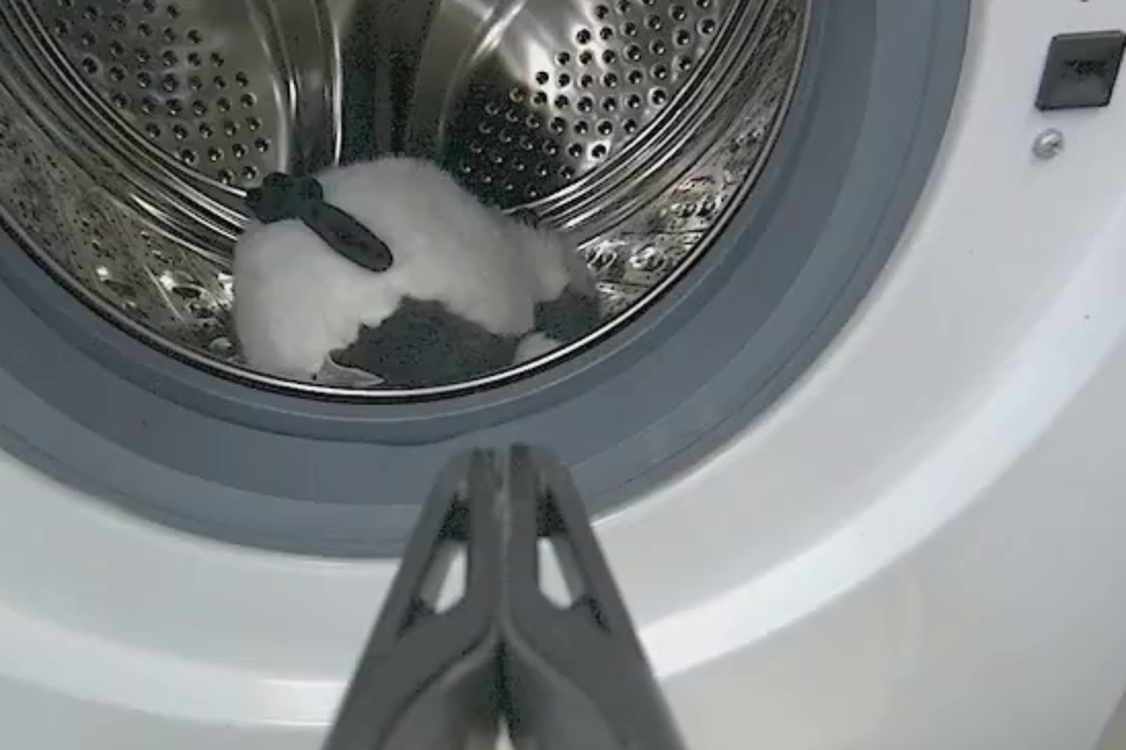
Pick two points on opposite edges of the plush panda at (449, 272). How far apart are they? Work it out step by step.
True span ~ 19.6 cm
Edges: (235, 272), (588, 272)
Apparent span = 588 - 235 = 353 px
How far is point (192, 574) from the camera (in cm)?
38.4
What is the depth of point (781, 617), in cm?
39.6
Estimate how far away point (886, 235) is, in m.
0.317
